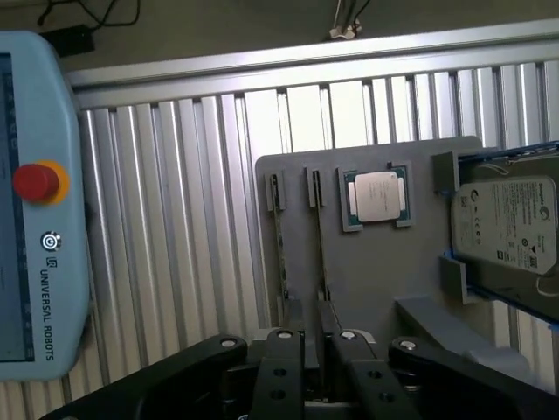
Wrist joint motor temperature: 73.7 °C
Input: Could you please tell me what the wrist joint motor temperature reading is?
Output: The wrist joint motor temperature is 73.7 °C.
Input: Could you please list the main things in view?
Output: Robot control pendant, processor, hard drive, two thin upright boards, grey holder, metal table, black gripper
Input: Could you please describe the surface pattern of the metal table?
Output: It has long parallel grooves and ridges.
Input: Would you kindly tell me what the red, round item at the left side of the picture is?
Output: An emergency stop button
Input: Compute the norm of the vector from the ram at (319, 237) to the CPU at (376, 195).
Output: 6.3 cm
